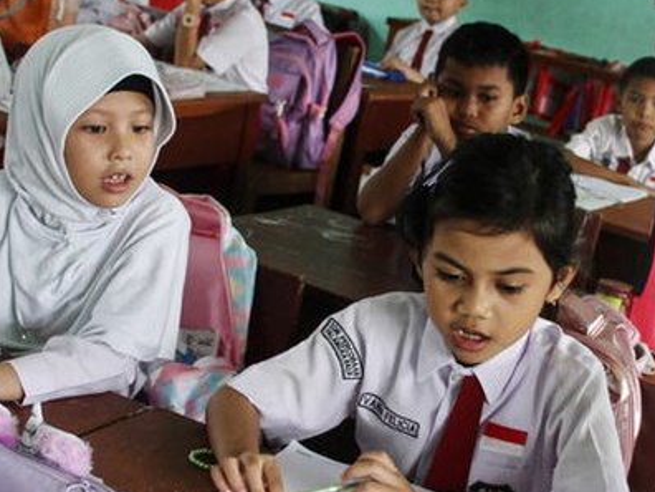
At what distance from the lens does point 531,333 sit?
1.43m

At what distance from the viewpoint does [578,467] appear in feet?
4.24

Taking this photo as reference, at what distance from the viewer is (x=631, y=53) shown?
283 cm

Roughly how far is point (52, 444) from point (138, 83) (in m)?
0.75

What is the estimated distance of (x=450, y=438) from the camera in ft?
4.68

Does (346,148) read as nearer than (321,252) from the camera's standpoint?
No

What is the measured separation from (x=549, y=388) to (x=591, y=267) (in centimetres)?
117

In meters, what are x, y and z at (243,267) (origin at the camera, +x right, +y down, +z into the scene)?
(-0.11, 0.03, 1.81)

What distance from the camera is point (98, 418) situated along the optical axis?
133cm

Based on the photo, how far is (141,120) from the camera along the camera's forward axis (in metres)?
1.69

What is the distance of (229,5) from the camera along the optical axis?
3.84 metres

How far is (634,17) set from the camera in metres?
2.64

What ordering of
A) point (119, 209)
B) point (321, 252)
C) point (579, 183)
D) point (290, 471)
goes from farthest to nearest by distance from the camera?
point (579, 183) → point (321, 252) → point (119, 209) → point (290, 471)

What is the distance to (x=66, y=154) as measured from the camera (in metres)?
1.64

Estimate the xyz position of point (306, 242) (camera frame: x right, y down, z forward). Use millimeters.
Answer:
(-31, -5, 2136)

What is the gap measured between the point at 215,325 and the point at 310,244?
0.37m

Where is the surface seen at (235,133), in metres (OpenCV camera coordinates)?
(-0.22, -0.28, 3.39)

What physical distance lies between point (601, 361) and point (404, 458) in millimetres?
251

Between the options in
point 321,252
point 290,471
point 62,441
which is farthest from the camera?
point 321,252

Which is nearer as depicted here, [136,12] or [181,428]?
[181,428]

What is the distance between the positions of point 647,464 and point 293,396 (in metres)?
0.47

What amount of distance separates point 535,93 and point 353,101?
972 mm

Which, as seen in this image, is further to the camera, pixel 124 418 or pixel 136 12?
pixel 136 12
